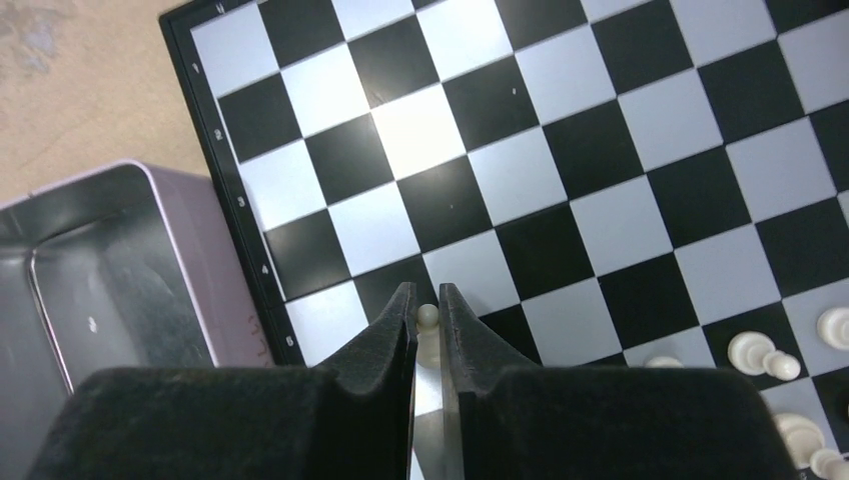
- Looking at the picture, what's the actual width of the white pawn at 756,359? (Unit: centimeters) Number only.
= 1.4
